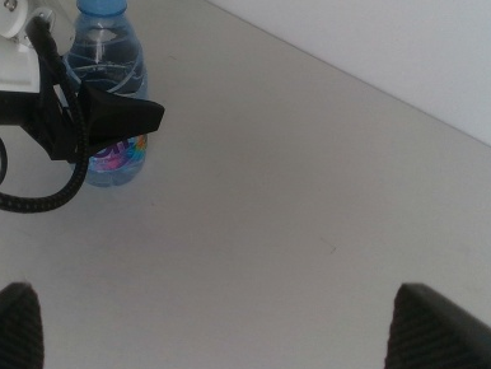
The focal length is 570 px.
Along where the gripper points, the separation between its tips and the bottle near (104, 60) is 295 millimeters.
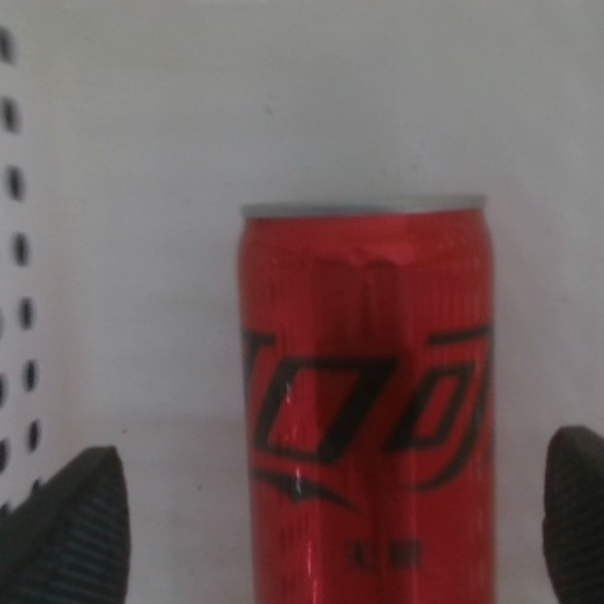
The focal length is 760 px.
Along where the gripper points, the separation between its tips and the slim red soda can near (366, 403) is 31 millimeters.
